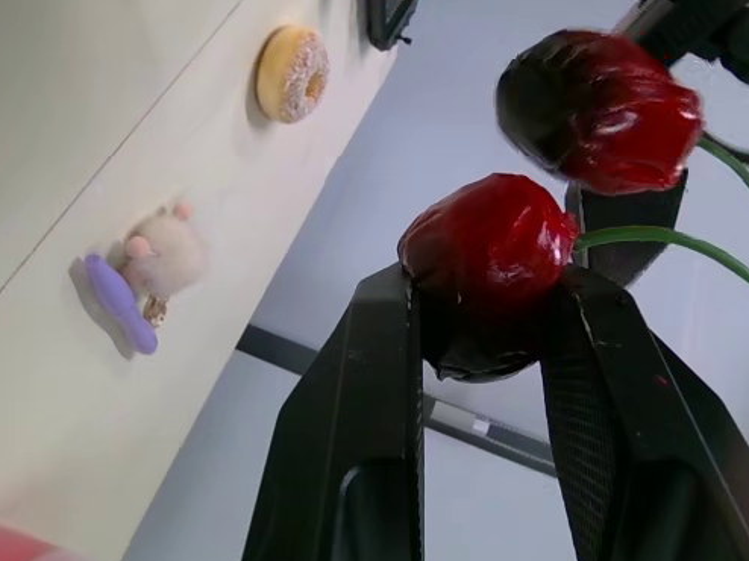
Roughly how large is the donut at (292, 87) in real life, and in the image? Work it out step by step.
Actual size: about 7.2 cm
Endpoints: (292, 26), (292, 122)
Size in the image = 122 - 26 = 96 px
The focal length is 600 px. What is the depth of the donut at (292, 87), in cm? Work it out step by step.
Distance = focal length * actual size / size in the image = 600 * 7.2 / 96 = 45.0 cm
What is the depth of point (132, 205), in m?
0.34
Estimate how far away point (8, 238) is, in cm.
25.8
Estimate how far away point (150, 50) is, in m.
0.31
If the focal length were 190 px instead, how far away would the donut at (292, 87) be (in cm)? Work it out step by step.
Distance = focal length * actual size / size in the image = 190 * 7.2 / 96 = 14.2 cm
